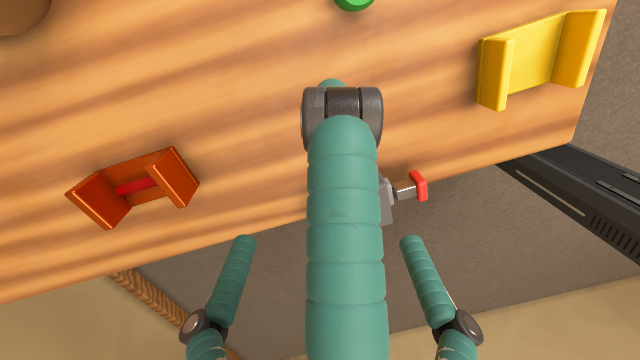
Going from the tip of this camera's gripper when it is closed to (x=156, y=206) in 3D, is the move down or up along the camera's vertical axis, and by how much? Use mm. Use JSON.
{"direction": "down", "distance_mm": 24}

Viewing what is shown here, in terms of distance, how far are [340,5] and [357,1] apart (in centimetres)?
1.7

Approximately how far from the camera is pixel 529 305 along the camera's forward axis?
208.5 centimetres

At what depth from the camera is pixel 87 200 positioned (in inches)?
10.47

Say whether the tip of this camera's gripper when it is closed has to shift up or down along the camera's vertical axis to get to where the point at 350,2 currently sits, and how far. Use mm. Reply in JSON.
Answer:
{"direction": "up", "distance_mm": 166}

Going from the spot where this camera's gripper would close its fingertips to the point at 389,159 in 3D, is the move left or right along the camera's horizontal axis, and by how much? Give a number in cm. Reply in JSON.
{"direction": "right", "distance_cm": 9.0}

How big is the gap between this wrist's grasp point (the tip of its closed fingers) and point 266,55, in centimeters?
19.1

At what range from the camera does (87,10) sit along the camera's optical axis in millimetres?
213

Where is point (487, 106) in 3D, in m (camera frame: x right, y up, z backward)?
(0.188, 0.082, -0.267)

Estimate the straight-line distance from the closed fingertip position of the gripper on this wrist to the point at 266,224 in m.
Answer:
0.260

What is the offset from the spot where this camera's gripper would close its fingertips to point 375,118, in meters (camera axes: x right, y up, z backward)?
(0.006, 0.025, 0.085)

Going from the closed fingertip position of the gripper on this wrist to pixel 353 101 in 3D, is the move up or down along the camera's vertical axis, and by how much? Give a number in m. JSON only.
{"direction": "up", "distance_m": 0.028}

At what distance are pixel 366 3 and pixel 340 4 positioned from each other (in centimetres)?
2.3

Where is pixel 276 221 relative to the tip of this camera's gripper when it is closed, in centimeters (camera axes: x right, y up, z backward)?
(-7.2, -5.1, -23.7)

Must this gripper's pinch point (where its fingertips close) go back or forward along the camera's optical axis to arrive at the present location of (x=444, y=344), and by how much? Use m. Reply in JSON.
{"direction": "back", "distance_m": 0.035}

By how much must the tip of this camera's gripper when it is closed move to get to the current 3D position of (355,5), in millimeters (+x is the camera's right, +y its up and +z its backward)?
(26, 165, -77)

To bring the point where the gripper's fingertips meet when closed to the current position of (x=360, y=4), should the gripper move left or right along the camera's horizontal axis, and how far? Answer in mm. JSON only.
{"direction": "right", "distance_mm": 30}

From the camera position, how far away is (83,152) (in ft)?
0.926

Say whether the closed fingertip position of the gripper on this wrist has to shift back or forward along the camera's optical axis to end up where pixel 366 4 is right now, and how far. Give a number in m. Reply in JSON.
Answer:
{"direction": "forward", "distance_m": 0.079}
